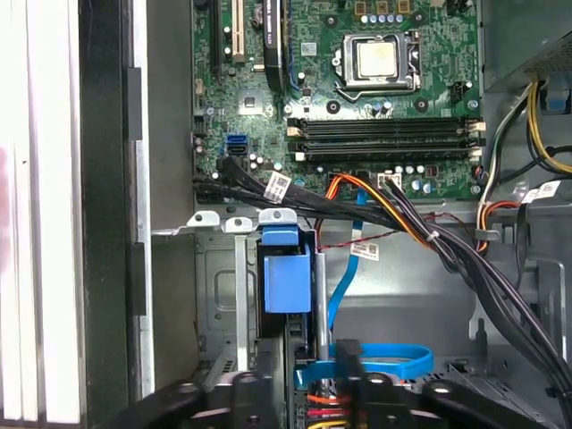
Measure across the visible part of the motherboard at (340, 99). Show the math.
Actual size ≈ 24.6 cm
Edge pixels: (193, 99), (479, 99)
Size in the image = 479 - 193 = 286 px
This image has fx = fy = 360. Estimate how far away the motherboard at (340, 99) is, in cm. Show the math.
Depth = focal length × actual size / size in the image = 360 × 24.6 / 286 = 31.0 cm
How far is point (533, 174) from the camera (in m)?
0.305
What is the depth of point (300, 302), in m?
0.163
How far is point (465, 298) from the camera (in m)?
0.316
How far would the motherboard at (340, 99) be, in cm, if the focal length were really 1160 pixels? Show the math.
Depth = focal length × actual size / size in the image = 1160 × 24.6 / 286 = 99.8 cm
